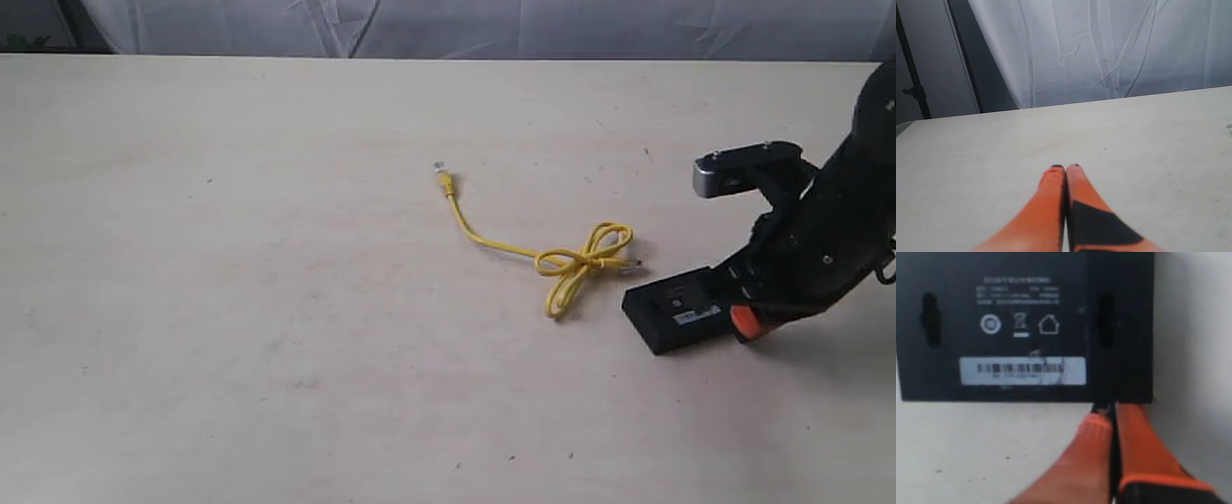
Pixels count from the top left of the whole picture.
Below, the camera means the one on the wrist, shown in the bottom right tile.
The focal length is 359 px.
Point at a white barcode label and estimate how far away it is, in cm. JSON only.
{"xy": [1022, 371], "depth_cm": 11.4}
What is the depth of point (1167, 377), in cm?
13.3
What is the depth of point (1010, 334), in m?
0.112
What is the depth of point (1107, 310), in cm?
11.1
